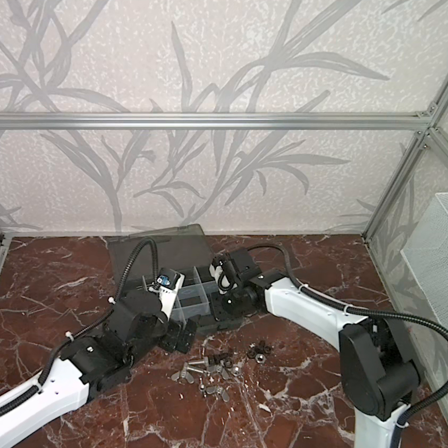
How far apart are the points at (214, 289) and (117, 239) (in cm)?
35.7
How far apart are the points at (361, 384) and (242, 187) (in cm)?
74.5
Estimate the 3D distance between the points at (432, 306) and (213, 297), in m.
0.462
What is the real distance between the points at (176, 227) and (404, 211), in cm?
66.7
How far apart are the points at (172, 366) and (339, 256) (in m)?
0.630
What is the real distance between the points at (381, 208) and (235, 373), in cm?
69.2
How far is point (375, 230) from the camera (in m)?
1.235
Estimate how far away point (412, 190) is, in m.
1.082
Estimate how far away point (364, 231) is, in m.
1.270
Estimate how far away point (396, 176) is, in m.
1.104
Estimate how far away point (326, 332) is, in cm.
58.9
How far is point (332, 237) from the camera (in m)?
1.247
